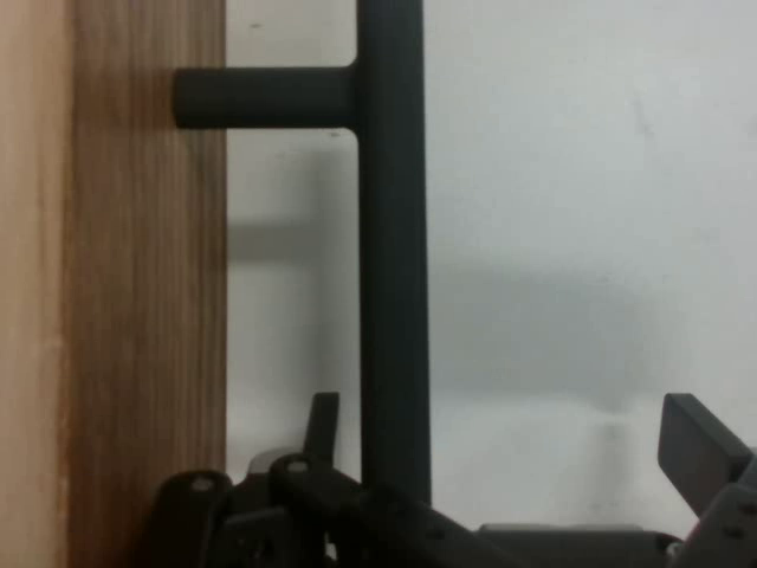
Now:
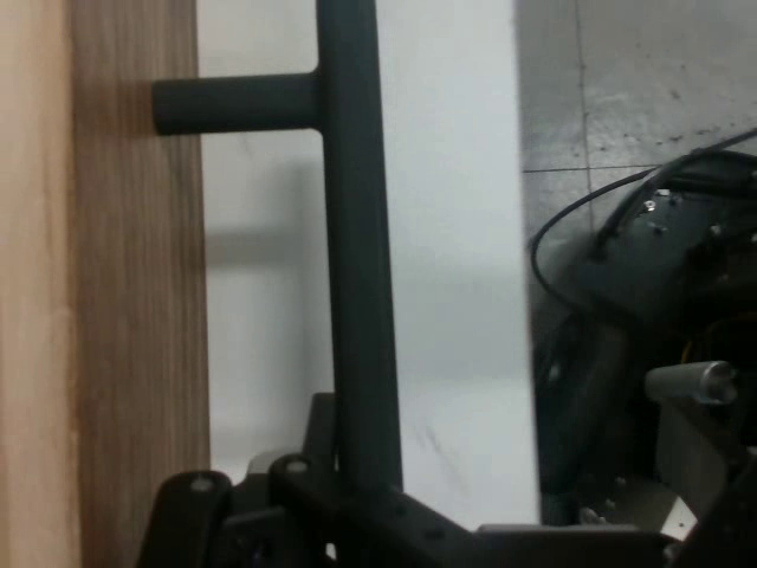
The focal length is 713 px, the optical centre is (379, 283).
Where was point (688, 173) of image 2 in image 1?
out of view
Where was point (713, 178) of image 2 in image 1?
out of view
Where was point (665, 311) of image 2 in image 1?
out of view
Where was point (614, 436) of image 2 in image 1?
out of view
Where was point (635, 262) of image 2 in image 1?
out of view
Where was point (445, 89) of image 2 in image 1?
out of view
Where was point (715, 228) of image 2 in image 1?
out of view
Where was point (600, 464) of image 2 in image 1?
out of view
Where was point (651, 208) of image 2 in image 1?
out of view
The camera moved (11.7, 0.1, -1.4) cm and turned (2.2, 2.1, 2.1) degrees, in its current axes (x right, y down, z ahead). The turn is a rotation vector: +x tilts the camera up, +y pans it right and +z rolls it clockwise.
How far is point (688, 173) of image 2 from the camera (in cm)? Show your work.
In image 1: out of view, so can't triangulate
Depth ≈ 67.0 cm
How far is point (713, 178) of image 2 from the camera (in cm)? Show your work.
In image 1: out of view, so can't triangulate
Depth ≈ 67.7 cm
